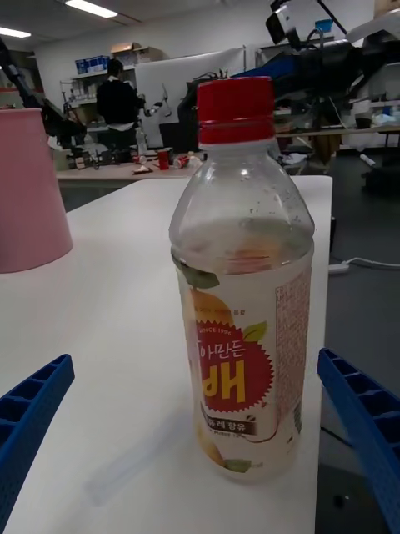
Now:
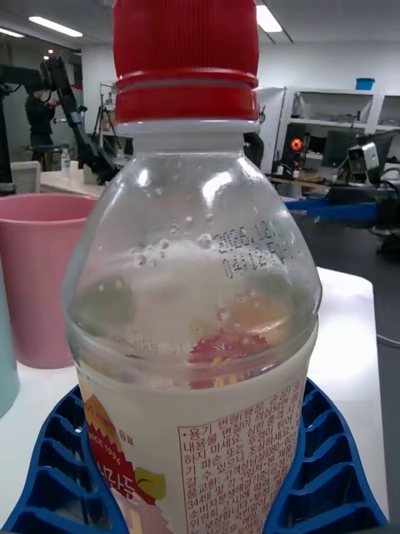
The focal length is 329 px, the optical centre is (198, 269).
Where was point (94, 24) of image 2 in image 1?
[40, 20]
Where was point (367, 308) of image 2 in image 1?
[324, 192]
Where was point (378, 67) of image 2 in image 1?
[334, 5]
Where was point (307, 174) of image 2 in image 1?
[279, 125]
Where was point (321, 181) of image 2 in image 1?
[293, 130]
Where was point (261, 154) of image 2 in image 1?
hidden
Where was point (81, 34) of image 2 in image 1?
[29, 34]
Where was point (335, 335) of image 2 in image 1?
hidden
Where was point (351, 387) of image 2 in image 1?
hidden
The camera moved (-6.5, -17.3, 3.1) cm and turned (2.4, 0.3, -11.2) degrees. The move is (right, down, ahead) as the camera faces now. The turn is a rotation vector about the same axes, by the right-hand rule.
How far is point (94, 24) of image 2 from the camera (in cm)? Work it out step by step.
Same point in image 1: (40, 20)
Lens distortion: small
Without the rotation = (40, 20) rotated by (-2.4, -0.3, 11.2) degrees = (92, 16)
Disparity in y = 16 - 24 = -8 px, too small to triangulate
Estimated depth ~ 610.6 cm
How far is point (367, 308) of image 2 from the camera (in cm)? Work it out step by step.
Same point in image 1: (324, 192)
Lens distortion: small
Without the rotation = (324, 192) rotated by (-2.4, -0.3, 11.2) degrees = (332, 232)
Disparity in y = 232 - 308 = -76 px
Pixels from centre = 232 - 269 = -37 px
Depth = (focal length * move down - pixels from centre * move ahead) / disparity = (329 * (-17.3) - (-37) * 3.1) / (-76) = (-5691.7 - (-114.7)) / (-76) = -5577 / (-76) = 73.4 cm
